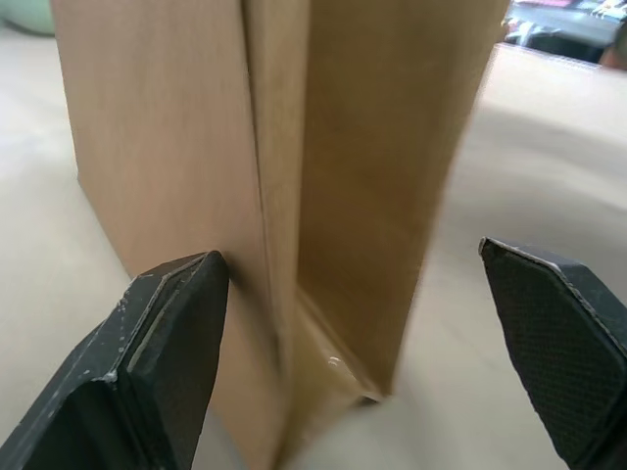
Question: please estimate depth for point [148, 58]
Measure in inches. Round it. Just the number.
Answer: 4

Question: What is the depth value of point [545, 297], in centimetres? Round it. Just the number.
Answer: 7

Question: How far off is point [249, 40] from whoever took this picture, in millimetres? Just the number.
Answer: 63

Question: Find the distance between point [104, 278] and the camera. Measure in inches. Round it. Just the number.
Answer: 6

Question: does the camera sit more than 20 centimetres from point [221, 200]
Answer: no

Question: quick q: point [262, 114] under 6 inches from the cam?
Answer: yes

